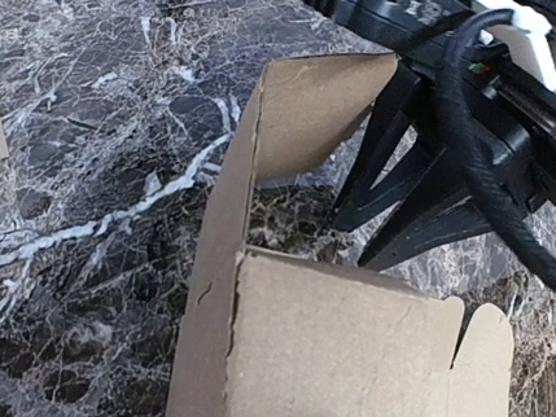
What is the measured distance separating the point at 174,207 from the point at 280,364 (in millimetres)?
131

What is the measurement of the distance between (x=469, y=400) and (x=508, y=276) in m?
0.103

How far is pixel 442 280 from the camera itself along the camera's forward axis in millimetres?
265

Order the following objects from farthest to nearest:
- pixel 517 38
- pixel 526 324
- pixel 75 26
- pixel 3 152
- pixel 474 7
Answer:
pixel 526 324 → pixel 75 26 → pixel 3 152 → pixel 517 38 → pixel 474 7

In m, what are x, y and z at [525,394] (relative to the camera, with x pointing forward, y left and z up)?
(0.260, -0.175, -0.128)

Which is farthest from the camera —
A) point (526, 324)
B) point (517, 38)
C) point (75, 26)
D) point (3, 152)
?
point (526, 324)

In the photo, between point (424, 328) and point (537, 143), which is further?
point (537, 143)

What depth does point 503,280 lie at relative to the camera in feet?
0.951

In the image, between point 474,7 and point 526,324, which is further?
point 526,324

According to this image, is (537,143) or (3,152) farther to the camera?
(3,152)

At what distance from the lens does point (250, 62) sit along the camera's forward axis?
26.9 cm

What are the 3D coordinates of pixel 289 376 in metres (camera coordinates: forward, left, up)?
(0.097, -0.003, -0.039)

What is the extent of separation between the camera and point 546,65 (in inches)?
5.48

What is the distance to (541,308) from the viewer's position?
0.978 feet

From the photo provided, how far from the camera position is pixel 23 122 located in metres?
0.196

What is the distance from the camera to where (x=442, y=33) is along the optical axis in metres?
0.112

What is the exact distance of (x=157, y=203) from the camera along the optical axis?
0.688 feet

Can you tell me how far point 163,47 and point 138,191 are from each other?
0.317ft

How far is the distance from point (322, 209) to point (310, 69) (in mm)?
101

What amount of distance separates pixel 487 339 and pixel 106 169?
246mm

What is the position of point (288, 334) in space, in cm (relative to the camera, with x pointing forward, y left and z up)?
(10.2, -0.3, -3.0)

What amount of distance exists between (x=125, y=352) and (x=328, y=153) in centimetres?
13.9

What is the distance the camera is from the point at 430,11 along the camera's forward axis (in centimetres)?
10.6
